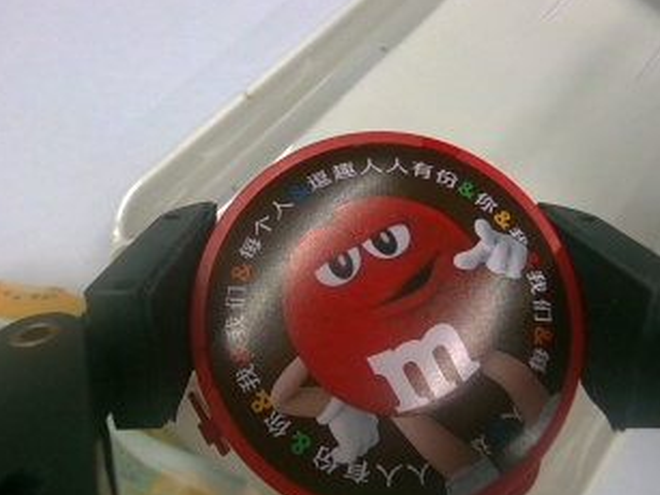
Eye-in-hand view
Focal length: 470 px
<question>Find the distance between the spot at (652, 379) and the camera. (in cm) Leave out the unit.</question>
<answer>7.4</answer>
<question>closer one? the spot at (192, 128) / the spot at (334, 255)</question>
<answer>spot at (334, 255)</answer>
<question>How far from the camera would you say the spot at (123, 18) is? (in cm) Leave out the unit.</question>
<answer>26.1</answer>
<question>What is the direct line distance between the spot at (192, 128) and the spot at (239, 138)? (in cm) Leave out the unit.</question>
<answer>3.5</answer>
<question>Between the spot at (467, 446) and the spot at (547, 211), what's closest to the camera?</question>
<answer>spot at (467, 446)</answer>
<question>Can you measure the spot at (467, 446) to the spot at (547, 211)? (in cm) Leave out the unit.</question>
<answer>5.2</answer>
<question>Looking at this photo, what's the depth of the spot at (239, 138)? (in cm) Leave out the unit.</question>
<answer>22.4</answer>
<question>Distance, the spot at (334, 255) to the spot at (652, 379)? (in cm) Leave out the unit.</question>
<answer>5.7</answer>
